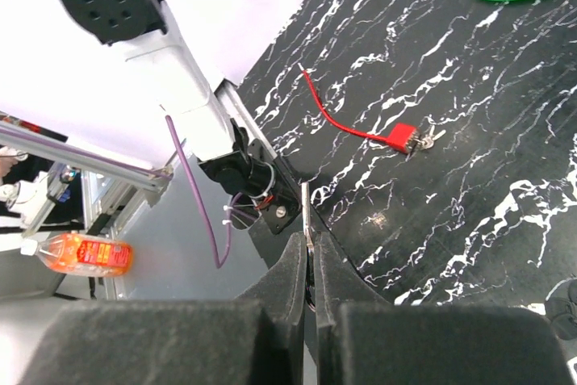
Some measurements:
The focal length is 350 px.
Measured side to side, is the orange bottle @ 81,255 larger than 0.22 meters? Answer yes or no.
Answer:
no
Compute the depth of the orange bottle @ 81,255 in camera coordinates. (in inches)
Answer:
About 28.8 inches from the camera.
